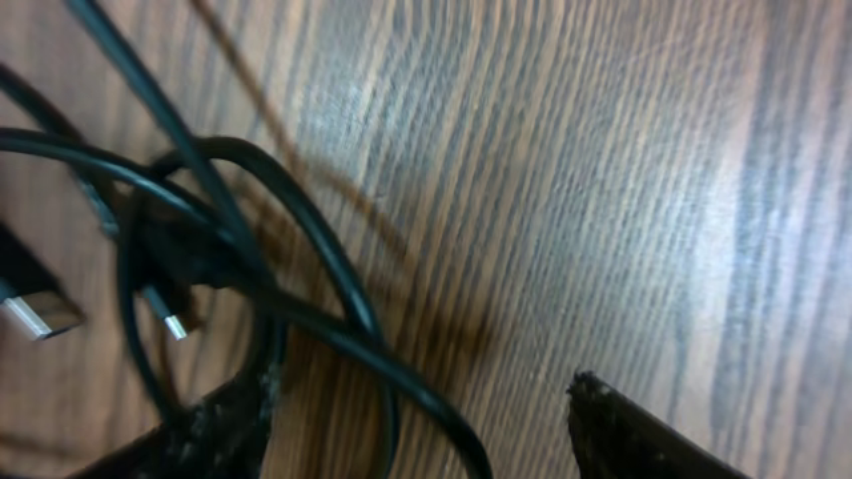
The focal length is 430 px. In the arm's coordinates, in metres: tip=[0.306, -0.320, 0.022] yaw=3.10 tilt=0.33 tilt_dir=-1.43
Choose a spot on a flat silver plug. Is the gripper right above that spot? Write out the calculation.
Flat silver plug: at (32, 313)
Going straight down, the gripper lands at: (430, 345)
Gap right in the picture ~ -0.108 m
Gap up in the picture ~ 0.011 m
Picture right, in the arm's axes = (cos(yaw), sin(yaw)) = (cos(3.10), sin(3.10)) = (-0.999, 0.042)
Picture up, in the arm's axes = (-sin(yaw), cos(yaw)) = (-0.042, -0.999)
Move = gap right * picture right + gap up * picture up = -0.108 * (-0.999, 0.042) + 0.011 * (-0.042, -0.999) = (0.107, -0.016) m
Goal = tip + move = (0.306, -0.320) + (0.107, -0.016) = (0.413, -0.336) m
Length of the move = sqrt(0.107**2 + (-0.016)**2) = 0.108 m
Lined up (within 0.02 m)? 0.108 >= 0.02, so no
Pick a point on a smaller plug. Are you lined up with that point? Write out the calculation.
Smaller plug: at (169, 323)
Going straight down, the gripper lands at: (430, 345)
Gap right in the picture ~ -0.072 m
Gap up in the picture ~ 0.007 m
Picture right, in the arm's axes = (cos(yaw), sin(yaw)) = (cos(3.10), sin(3.10)) = (-0.999, 0.042)
Picture up, in the arm's axes = (-sin(yaw), cos(yaw)) = (-0.042, -0.999)
Move = gap right * picture right + gap up * picture up = -0.072 * (-0.999, 0.042) + 0.007 * (-0.042, -0.999) = (0.072, -0.010) m
Goal = tip + move = (0.306, -0.320) + (0.072, -0.010) = (0.378, -0.330) m
Length of the move = sqrt(0.072**2 + (-0.010)**2) = 0.073 m
Lined up (within 0.02 m)? 0.073 >= 0.02, so no
